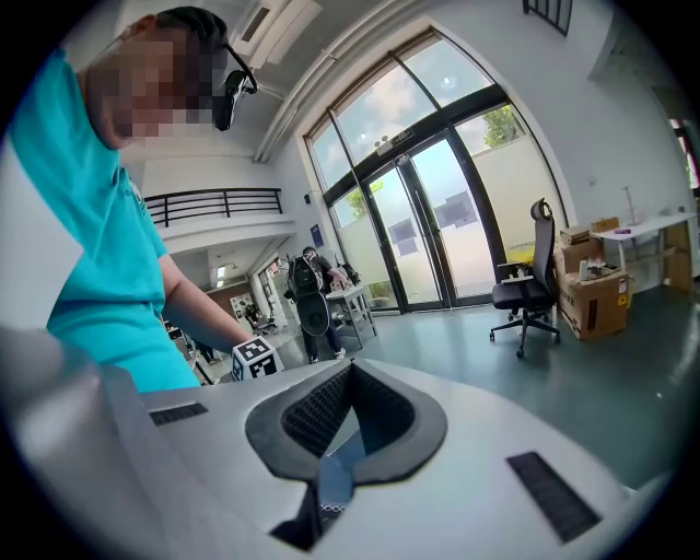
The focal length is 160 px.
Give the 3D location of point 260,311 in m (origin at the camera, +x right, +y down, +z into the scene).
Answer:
(-3.731, 1.382, 6.517)

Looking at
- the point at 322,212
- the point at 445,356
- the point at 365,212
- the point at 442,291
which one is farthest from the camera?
the point at 322,212

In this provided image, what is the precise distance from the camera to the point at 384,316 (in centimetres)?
317.2

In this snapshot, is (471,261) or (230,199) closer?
(471,261)

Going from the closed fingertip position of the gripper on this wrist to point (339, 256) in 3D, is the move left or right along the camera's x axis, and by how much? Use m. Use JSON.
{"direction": "left", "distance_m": 0.182}

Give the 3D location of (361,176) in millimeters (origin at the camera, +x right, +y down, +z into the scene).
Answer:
(238, -1866, 2739)

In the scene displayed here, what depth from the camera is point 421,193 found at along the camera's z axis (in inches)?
87.59

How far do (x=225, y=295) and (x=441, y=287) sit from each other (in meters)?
7.584

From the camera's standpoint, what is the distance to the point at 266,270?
6.181 m

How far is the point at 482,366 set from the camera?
1061mm

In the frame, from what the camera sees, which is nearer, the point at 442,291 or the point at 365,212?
the point at 442,291

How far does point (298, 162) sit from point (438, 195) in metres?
3.240

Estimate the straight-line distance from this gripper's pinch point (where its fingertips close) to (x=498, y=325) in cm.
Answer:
219.4

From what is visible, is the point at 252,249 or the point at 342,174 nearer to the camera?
the point at 342,174

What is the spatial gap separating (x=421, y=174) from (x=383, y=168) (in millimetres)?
678

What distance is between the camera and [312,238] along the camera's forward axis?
368.8 cm

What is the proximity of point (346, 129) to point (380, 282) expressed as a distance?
3.237 metres

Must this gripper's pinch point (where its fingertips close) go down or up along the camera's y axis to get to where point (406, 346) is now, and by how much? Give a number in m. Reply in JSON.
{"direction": "down", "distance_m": 0.784}

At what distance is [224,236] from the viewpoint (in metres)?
2.929

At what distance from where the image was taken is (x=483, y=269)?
193.2cm

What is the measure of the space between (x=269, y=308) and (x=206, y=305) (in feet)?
22.652

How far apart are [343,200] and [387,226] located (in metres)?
1.164

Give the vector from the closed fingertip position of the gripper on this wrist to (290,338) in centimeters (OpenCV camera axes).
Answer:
(-155.6, 155.8, 407.9)

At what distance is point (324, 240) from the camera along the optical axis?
3441mm

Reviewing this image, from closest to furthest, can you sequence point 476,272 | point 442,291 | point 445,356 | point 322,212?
point 445,356, point 476,272, point 442,291, point 322,212

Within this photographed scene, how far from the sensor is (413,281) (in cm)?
271.9

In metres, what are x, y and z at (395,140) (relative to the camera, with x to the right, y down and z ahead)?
(0.743, -2.191, 2.123)
